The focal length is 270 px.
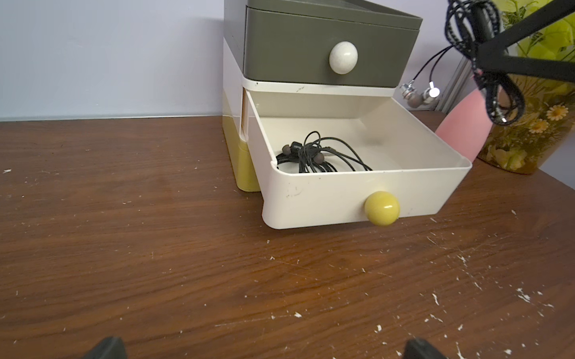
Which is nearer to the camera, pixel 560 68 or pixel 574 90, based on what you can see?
pixel 560 68

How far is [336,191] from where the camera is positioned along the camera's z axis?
9.06 inches

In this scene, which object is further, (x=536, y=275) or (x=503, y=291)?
(x=536, y=275)

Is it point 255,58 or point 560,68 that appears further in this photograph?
point 255,58

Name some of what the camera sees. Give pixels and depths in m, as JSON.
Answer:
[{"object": "table", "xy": [95, 242], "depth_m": 0.272}, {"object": "open cream drawer", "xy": [321, 197], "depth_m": 0.230}]

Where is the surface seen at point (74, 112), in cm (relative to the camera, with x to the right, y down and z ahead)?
(-39.2, -11.5, 47.1)

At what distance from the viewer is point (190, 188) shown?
1.206ft

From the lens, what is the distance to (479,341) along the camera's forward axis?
27.1 centimetres

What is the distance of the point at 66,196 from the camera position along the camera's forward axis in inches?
12.37

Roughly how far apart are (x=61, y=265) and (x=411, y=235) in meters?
0.411

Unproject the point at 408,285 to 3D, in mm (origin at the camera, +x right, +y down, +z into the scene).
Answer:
(135, 112, 307)

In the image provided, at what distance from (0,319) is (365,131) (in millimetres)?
442

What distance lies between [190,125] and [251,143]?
254 mm

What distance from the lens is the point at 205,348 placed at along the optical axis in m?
0.215

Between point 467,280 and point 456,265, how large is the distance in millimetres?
20

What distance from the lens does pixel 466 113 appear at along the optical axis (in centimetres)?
50.2

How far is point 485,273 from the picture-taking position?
34.5 cm

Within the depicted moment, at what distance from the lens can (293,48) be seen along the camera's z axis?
0.933ft
